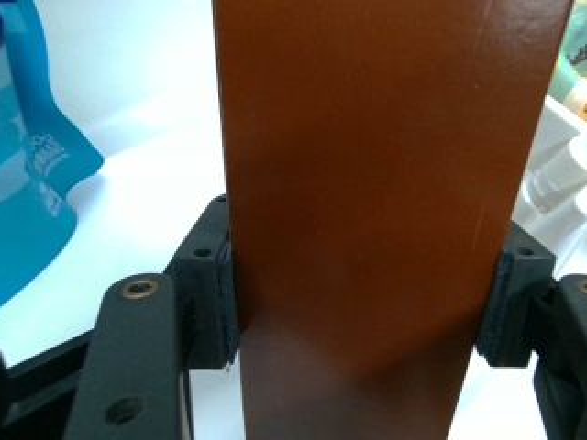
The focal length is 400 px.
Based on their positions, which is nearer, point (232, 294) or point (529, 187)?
point (232, 294)

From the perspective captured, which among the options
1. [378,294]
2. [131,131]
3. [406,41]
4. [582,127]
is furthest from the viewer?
[131,131]

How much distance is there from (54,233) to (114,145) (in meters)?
0.060

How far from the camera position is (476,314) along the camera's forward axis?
81 millimetres

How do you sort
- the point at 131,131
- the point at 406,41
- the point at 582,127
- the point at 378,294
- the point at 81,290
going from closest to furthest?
the point at 406,41, the point at 378,294, the point at 582,127, the point at 81,290, the point at 131,131

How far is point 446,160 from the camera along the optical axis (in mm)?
68

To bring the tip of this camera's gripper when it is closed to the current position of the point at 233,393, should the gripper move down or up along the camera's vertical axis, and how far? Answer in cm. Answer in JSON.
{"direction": "down", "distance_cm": 6.4}

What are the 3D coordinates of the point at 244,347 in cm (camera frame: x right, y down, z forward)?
(-1.1, 2.9, 9.2)

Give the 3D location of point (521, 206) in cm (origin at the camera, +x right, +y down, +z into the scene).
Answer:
(8.7, -0.5, 14.5)

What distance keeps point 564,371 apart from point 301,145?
60mm

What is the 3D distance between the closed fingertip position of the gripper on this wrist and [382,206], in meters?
0.038

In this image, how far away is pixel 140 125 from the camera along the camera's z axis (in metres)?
0.217

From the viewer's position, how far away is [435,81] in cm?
6.2

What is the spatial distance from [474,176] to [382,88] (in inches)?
0.89

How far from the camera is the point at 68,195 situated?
0.192 metres

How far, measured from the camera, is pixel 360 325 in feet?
0.278

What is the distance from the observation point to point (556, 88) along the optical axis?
0.150 metres

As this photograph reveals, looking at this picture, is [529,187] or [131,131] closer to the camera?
[529,187]

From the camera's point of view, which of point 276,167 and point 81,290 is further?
point 81,290

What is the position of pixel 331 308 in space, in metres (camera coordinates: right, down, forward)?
(0.008, 0.019, 0.084)

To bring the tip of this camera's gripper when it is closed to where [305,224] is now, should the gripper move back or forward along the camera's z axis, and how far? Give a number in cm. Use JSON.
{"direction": "back", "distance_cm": 3.4}

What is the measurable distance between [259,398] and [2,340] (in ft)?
0.381

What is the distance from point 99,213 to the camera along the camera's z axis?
188mm

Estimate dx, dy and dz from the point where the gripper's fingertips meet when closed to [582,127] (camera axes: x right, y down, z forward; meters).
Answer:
(0.082, -0.034, 0.019)

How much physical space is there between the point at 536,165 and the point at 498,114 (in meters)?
0.100

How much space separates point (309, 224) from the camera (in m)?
0.076

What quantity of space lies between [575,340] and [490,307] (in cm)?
2.1
